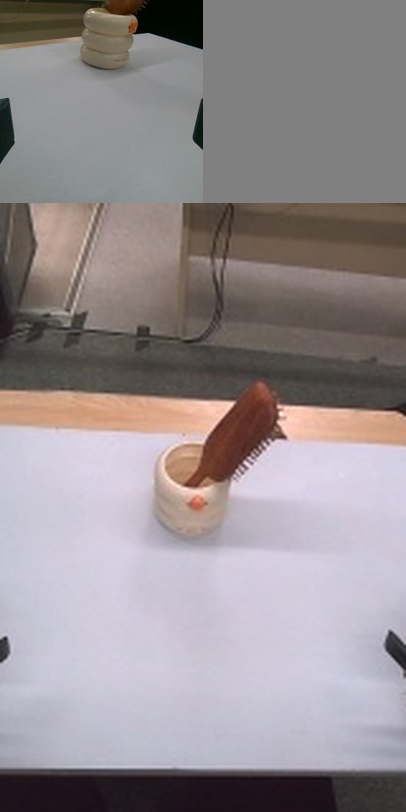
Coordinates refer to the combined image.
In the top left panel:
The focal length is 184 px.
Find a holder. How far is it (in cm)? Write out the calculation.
Position in the image: (107, 38)
Endpoints: (100, 67), (111, 13)
Size in the image = sqrt((111 - 100)^2 + (67 - 13)^2) = 55 px
Actual size: about 9.6 cm
Depth = focal length * actual size / size in the image = 184 * 9.6 / 55 = 32.1 cm
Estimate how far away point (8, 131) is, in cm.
8.8
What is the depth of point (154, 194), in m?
0.15
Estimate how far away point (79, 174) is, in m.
0.16
